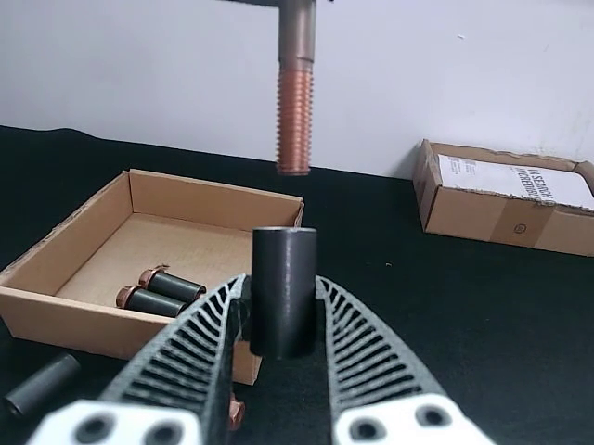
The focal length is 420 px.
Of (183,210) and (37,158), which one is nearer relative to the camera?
(183,210)

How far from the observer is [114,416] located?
7.4cm

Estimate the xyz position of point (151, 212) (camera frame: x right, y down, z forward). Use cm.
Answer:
(-12.9, -0.3, 38.7)

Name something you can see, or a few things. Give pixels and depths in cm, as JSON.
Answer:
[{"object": "sleeve", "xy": [284, 249], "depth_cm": 12.0}]

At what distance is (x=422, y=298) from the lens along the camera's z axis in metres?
0.331

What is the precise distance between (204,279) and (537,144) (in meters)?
0.396

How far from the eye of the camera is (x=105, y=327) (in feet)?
0.846

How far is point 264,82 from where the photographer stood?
1.510 ft

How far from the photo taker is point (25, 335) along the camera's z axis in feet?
0.875

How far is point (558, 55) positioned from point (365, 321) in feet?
1.464

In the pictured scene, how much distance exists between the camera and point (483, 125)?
18.42 inches

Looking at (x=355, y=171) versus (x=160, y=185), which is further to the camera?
(x=355, y=171)

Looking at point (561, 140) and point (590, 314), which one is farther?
point (561, 140)

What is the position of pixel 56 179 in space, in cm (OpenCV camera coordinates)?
(-25.4, -4.0, 45.5)

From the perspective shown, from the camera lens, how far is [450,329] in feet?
0.997

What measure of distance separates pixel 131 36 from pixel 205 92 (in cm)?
9.3

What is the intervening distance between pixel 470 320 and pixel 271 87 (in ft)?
1.007

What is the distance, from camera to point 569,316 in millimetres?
321
